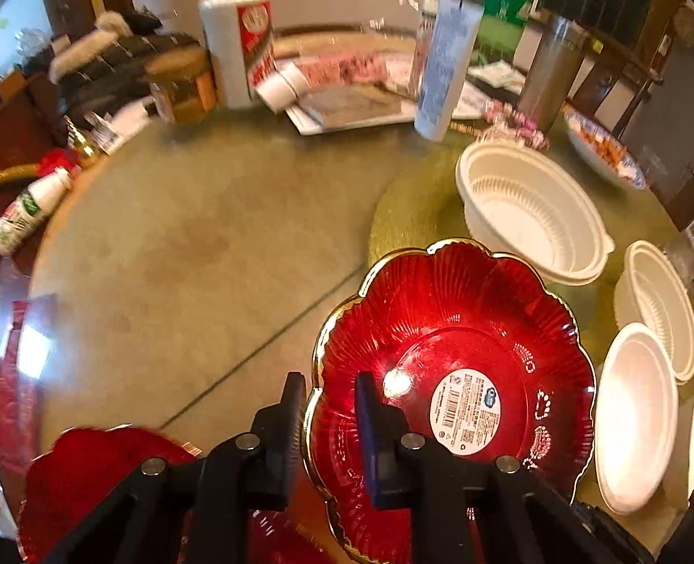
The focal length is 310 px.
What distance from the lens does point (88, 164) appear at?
0.989 feet

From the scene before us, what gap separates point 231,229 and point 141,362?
134 millimetres

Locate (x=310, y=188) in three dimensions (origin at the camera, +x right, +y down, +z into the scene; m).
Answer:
(-0.033, -0.087, 0.283)

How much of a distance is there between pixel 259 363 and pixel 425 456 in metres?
0.160

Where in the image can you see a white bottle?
(243, 32)

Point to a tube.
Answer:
(447,53)

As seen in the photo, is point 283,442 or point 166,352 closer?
point 283,442

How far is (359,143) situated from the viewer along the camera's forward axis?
313mm

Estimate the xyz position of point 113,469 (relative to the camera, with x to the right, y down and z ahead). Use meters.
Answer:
(-0.110, 0.088, 0.098)

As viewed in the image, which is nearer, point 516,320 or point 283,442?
point 283,442

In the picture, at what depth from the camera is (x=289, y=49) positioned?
1.525 ft

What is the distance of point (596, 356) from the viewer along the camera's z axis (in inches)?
8.14

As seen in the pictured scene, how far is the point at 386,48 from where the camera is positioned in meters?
0.496

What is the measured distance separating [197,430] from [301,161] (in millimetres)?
260

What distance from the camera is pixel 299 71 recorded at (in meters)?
0.281

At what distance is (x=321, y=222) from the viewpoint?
267mm

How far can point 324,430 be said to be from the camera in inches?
4.28

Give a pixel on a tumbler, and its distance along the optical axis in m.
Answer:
(549, 73), 0.290 m

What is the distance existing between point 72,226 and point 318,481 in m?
0.354

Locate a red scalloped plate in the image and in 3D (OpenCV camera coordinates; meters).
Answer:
[447, 323], at (0.051, 0.020, 0.153)

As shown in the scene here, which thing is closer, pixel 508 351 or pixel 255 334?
pixel 508 351

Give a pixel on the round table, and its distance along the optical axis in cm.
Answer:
(192, 251), 24.4 cm

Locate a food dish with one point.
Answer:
(605, 150)
